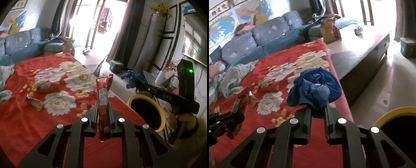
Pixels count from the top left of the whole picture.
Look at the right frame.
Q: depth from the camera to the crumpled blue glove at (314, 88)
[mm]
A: 111 mm.
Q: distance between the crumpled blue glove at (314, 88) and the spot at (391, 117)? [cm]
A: 25.5 cm.
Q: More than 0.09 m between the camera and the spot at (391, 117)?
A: Yep.
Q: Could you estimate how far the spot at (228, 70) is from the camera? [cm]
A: 49.2 cm.
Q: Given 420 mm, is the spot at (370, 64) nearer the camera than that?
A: Nope.
